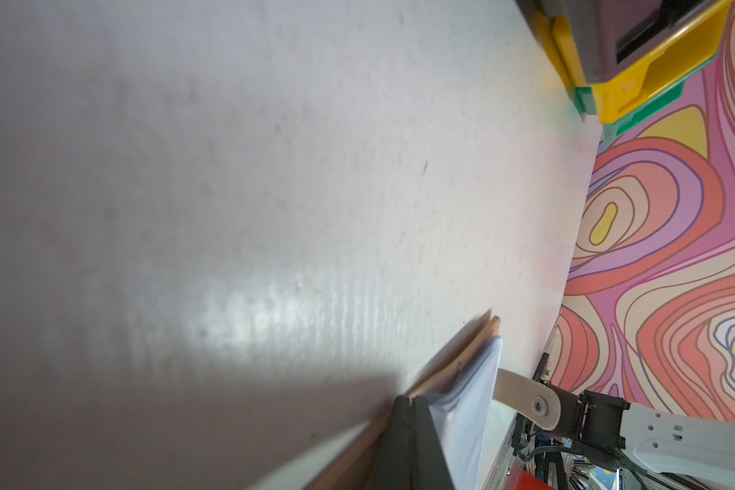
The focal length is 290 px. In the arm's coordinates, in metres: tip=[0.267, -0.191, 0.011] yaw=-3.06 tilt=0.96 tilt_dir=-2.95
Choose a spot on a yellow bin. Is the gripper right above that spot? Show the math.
Yellow bin: pixel (690, 45)
Going straight down, the gripper lands at: (394, 409)
Gap right in the picture ≈ 0.231 m
Gap up in the picture ≈ 0.128 m
Picture right, in the arm's axes = (cos(yaw), sin(yaw)) = (cos(-3.06), sin(-3.06)) = (-0.997, -0.082)
Picture up, in the arm's axes = (-sin(yaw), cos(yaw)) = (0.082, -0.997)
Move = gap right × picture right + gap up × picture up = 0.231 × (-0.997, -0.082) + 0.128 × (0.082, -0.997) = (-0.220, -0.147) m
New position = tip + move = (0.267, -0.191) + (-0.220, -0.147) = (0.047, -0.338) m
Length of the move = √((-0.220)² + (-0.147)²) = 0.265 m
Lined up (within 0.02 m)? 0.265 ≥ 0.02, so no
